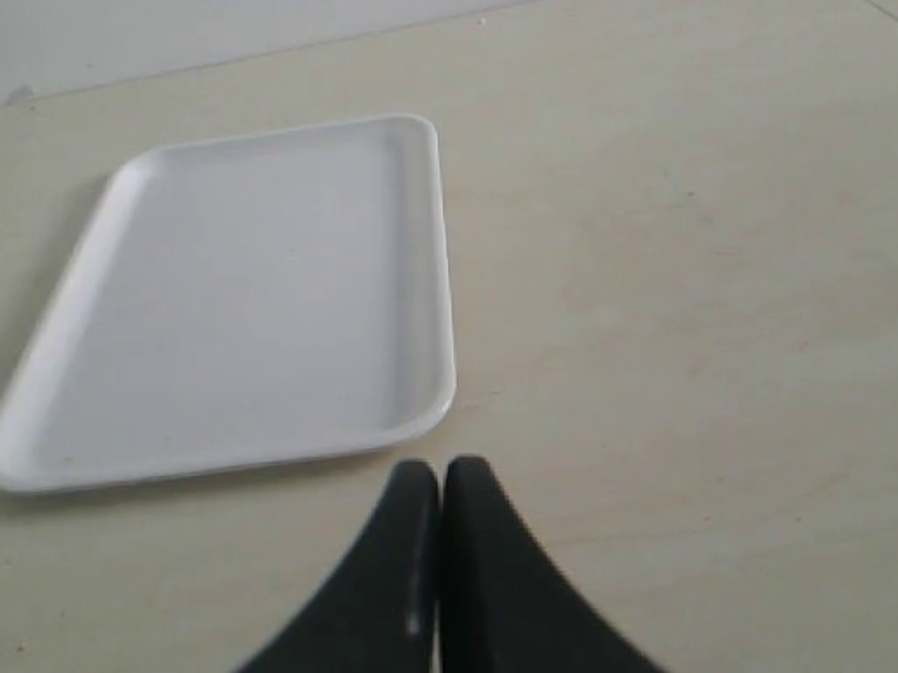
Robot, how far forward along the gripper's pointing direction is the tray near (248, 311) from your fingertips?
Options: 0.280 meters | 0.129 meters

0.280 meters

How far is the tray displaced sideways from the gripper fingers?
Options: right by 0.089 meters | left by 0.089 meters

left by 0.089 meters

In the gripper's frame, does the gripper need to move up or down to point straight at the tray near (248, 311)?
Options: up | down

down

